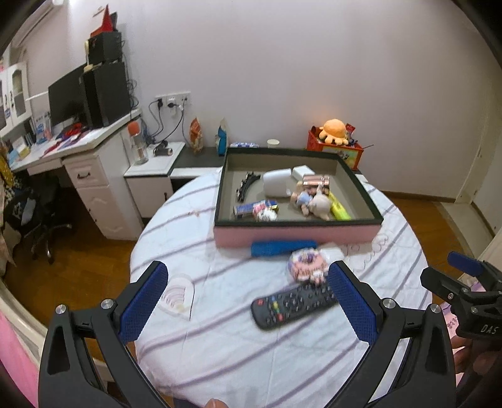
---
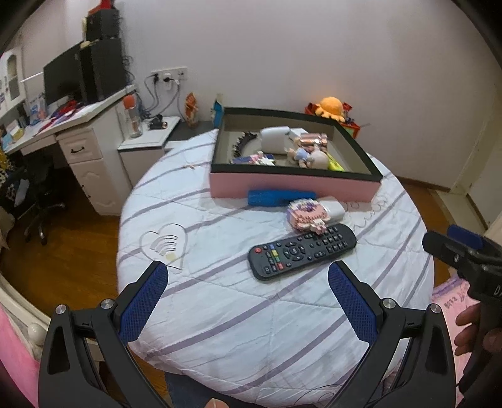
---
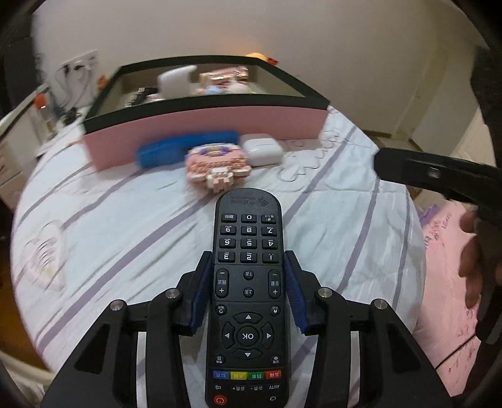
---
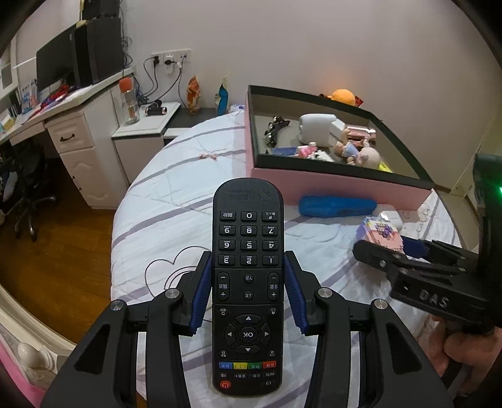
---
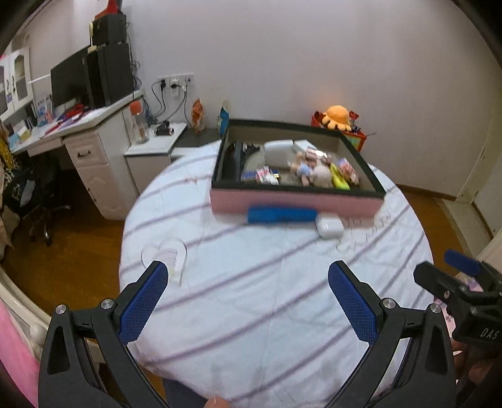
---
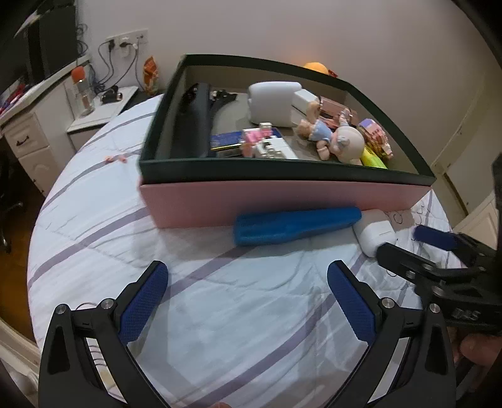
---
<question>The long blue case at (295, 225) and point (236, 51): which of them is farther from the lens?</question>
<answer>point (236, 51)</answer>
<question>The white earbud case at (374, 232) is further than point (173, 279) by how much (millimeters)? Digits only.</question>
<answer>27</answer>
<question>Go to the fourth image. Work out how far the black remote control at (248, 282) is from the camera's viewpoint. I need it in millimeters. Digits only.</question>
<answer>103</answer>
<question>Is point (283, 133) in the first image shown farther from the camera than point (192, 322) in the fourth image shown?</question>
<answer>yes</answer>
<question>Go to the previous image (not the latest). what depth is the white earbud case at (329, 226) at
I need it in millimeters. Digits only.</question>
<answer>263</answer>
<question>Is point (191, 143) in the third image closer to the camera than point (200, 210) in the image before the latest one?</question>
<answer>yes</answer>
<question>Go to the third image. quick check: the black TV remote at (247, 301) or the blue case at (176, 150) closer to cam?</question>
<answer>black TV remote</answer>
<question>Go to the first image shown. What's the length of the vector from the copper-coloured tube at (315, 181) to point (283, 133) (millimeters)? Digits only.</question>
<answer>978</answer>
